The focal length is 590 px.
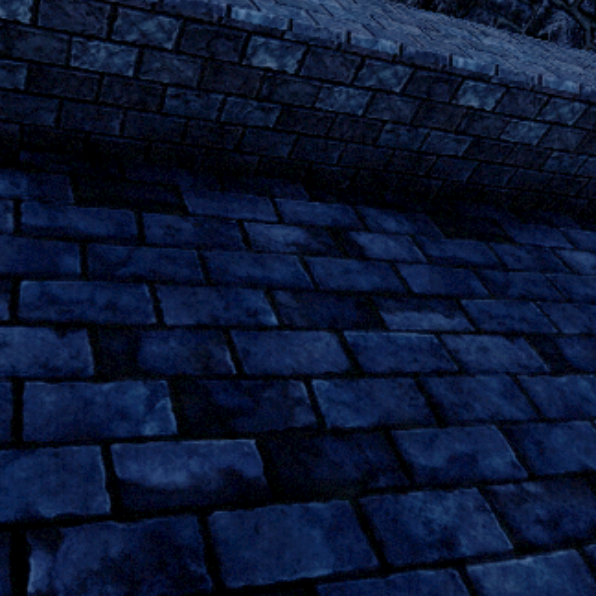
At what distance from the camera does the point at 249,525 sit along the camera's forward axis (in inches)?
84.2

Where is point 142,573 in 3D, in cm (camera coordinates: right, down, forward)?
(-50, 87, 188)

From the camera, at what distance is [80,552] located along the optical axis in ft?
5.99

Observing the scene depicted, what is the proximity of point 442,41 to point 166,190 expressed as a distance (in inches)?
81.5

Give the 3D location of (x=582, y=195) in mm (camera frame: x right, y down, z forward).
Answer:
(2227, -856, 5250)

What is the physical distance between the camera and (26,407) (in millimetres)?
2067

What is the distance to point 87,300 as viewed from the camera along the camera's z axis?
2.53 m

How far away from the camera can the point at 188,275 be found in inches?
115

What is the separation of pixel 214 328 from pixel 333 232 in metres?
1.32

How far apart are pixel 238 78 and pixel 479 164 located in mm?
2066

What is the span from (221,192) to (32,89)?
49.7 inches

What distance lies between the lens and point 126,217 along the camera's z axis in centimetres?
303

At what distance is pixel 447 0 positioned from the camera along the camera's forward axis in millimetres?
8127

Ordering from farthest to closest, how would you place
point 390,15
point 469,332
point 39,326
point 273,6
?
point 390,15, point 469,332, point 273,6, point 39,326

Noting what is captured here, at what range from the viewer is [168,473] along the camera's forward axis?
215 centimetres

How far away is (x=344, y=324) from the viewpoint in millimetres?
3190

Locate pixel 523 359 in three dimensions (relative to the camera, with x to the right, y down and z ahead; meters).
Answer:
(1.19, 0.32, 3.58)

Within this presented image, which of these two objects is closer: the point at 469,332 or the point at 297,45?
the point at 297,45

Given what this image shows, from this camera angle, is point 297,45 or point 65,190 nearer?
point 65,190

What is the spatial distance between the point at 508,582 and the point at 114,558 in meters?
1.48

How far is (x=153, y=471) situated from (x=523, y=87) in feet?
11.4

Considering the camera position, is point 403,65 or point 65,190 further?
point 403,65

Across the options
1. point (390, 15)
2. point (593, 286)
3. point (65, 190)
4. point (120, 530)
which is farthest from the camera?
point (593, 286)
